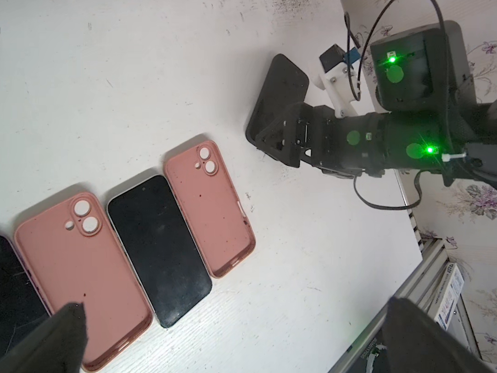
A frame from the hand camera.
Straight-line distance, gripper fingertips to the bare black phone at (148, 220)? (Unit: cm)
Close to 26.7 centimetres.
If the end effector travels 34 centimetres straight along where it's pointed, does it stop short of the pink phone case at (77, 264)? True or false?
False
Left or right of the gripper: the pink phone case at (77, 264)?
I'd say left.
